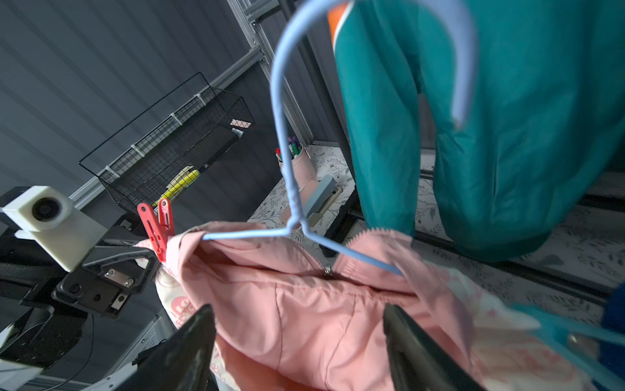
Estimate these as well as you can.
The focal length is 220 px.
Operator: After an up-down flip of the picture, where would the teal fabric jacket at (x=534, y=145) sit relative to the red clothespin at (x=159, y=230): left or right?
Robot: Right
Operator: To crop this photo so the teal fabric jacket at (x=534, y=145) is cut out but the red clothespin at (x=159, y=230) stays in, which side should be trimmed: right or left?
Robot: Right
